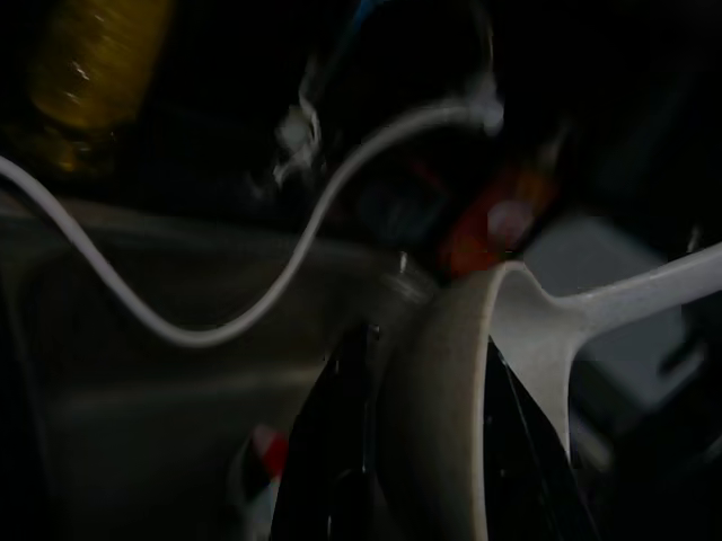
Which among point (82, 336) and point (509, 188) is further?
point (509, 188)

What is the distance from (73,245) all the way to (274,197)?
9.06 inches

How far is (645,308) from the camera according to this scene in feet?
0.376

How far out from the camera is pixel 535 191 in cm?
67.3

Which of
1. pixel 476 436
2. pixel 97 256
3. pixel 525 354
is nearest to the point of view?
pixel 476 436

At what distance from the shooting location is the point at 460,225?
717mm

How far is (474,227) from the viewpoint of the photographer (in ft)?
2.276

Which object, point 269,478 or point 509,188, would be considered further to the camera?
point 509,188

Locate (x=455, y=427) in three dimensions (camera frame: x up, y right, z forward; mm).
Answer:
(-23, 13, 66)

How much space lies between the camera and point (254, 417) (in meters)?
0.558

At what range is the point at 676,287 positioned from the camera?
113mm

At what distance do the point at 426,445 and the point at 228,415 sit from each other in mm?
517

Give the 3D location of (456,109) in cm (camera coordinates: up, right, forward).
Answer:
(16.2, 9.3, 47.8)

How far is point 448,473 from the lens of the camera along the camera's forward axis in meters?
0.065

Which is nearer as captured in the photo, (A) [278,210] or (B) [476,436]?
(B) [476,436]

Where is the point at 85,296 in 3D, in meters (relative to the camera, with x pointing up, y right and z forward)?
(-0.024, -0.218, 0.356)

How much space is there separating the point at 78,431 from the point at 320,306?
297mm

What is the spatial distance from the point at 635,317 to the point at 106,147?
1.328 ft

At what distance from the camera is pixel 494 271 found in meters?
0.086

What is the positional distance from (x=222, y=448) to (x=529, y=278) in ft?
1.596

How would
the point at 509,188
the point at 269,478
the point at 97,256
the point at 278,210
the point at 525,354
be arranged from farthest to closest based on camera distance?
the point at 509,188
the point at 278,210
the point at 269,478
the point at 97,256
the point at 525,354

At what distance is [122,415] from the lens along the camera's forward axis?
17.71 inches

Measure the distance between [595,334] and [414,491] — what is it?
0.240 feet
